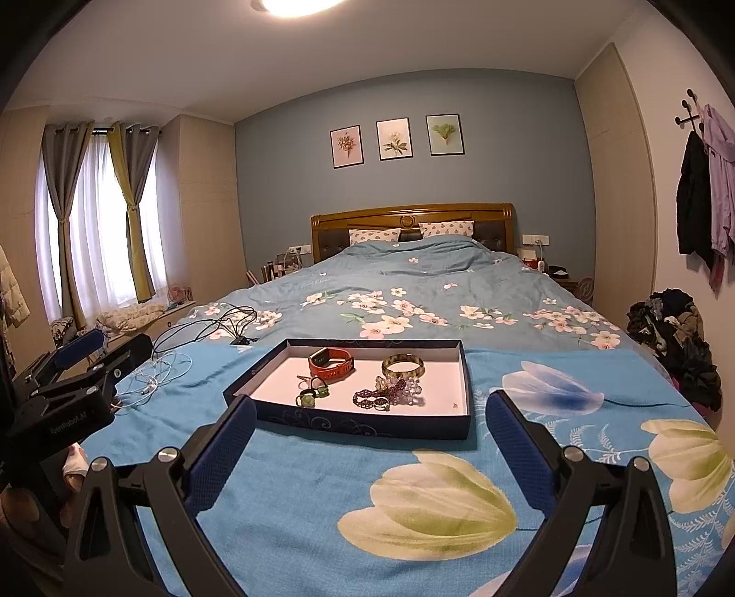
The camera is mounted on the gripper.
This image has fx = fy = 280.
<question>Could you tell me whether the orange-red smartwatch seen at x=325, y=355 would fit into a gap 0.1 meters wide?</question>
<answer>Yes</answer>
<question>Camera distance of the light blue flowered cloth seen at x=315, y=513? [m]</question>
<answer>0.190 meters</answer>
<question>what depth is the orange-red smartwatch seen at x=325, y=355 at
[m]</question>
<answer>0.445 meters</answer>
